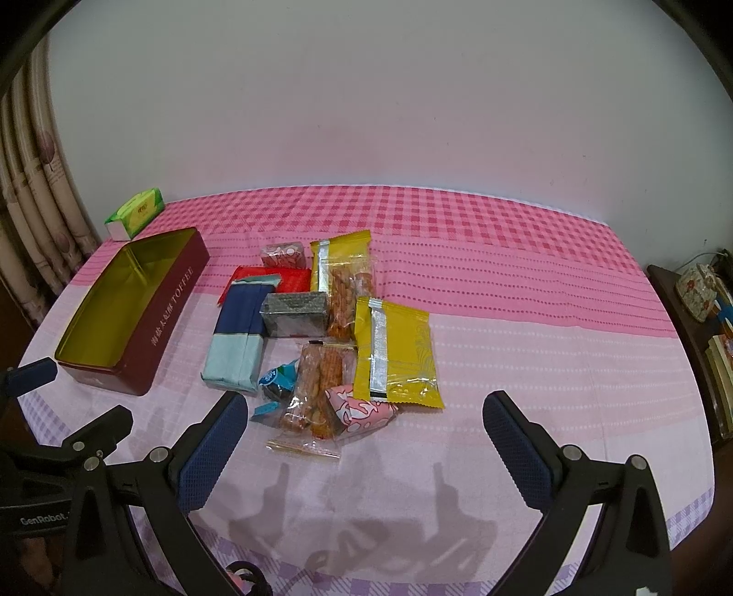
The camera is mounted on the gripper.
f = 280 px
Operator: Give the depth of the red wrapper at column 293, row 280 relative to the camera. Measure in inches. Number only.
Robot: 11.6
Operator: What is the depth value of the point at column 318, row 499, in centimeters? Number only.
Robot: 16.1
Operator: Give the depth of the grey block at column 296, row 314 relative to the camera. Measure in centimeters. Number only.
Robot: 23.5
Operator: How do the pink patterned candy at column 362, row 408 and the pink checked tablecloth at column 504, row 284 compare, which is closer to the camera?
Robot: pink patterned candy
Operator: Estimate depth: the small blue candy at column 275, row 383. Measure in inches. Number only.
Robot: 7.8
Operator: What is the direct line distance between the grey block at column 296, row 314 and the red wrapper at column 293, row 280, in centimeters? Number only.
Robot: 7.1
